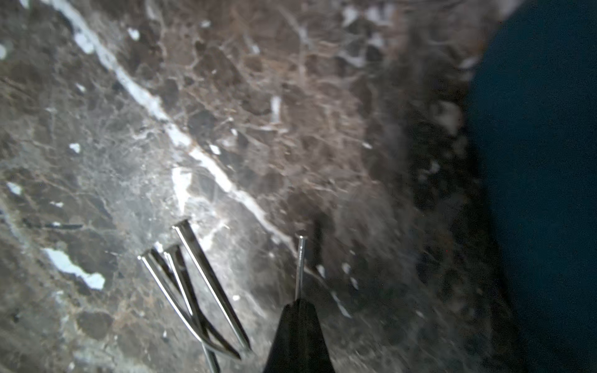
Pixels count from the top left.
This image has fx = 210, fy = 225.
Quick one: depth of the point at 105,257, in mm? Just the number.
99

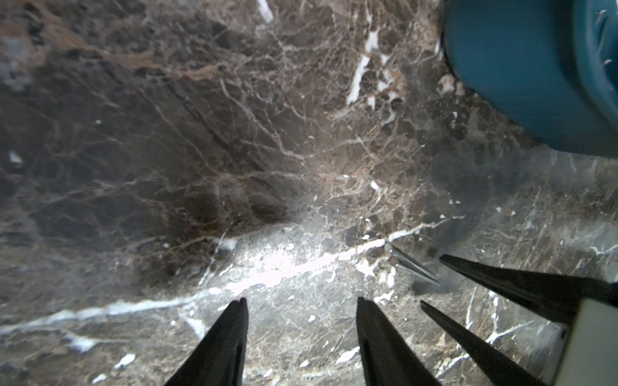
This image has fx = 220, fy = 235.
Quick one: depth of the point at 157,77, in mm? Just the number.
86

